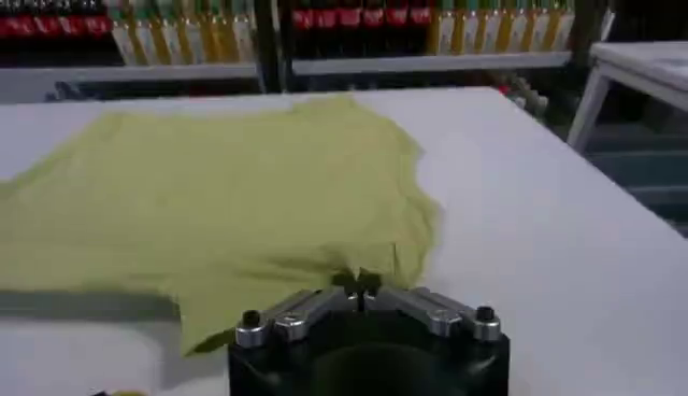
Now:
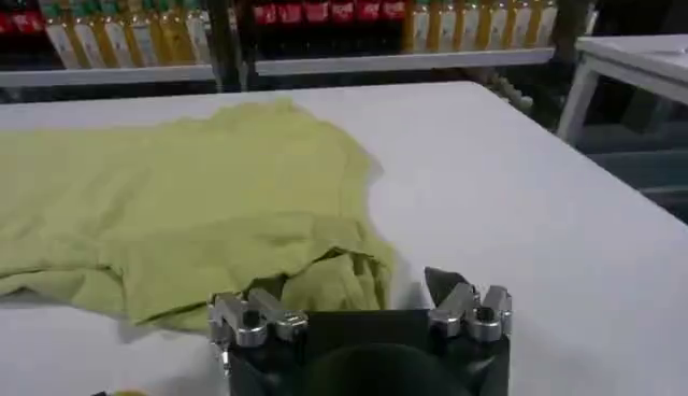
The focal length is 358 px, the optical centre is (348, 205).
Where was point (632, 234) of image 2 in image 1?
[606, 214]
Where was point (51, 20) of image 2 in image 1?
[115, 22]
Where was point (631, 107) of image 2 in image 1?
[648, 105]
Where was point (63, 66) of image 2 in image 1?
[124, 63]
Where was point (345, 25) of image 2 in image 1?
[375, 29]
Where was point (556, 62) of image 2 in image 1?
[572, 66]
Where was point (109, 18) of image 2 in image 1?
[165, 21]
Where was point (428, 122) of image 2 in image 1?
[453, 124]
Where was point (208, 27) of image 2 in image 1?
[254, 29]
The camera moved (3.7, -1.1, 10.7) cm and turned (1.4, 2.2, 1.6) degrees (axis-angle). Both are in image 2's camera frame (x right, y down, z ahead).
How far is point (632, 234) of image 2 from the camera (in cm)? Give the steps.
Match in image 1: (606, 214)
Lens distortion: small
With the camera's turn undone = (606, 214) rotated by (-1.4, -2.2, -1.6) degrees = (586, 216)
Shift in x = 586 - 632 = -46 px
Pixels from centre = 586 - 348 = 238 px
Depth = (focal length * move right - pixels from centre * move ahead) / shift = (358 * 3.7 - 238 * 10.7) / (-46) = (1324.6 - 2546.6) / (-46) = -1222 / (-46) = 26.6 cm
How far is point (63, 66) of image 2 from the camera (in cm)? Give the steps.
Match in image 1: (124, 63)
Lens distortion: small
With the camera's turn undone = (124, 63) rotated by (-1.4, -2.2, -1.6) degrees = (103, 76)
Shift in x = 103 - 63 = 40 px
Pixels from centre = 103 - 348 = -245 px
Depth = (focal length * move right - pixels from centre * move ahead) / shift = (358 * 3.7 - (-245) * 10.7) / 40 = (1324.6 - (-2621.5)) / 40 = 3946.1 / 40 = 98.7 cm
